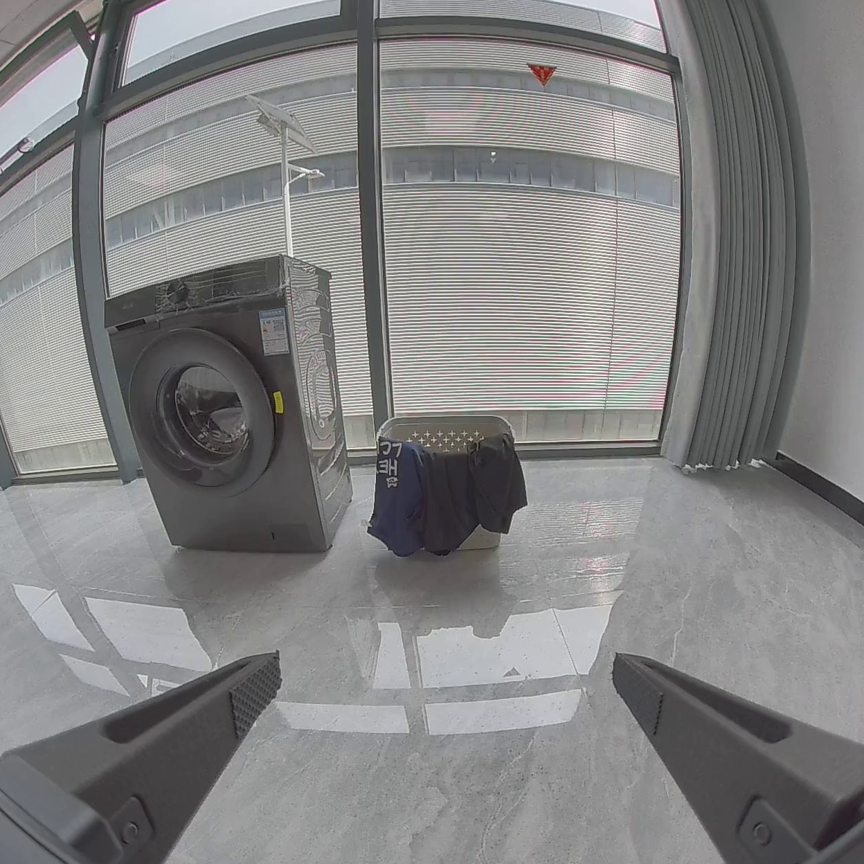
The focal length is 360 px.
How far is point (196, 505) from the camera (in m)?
1.002
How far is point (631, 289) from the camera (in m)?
1.485
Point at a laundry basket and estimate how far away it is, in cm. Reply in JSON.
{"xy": [447, 434], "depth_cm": 117.8}
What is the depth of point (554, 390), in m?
1.698
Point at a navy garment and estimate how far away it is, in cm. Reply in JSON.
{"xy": [401, 464], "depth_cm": 92.1}
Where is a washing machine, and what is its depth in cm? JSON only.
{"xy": [221, 356], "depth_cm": 79.8}
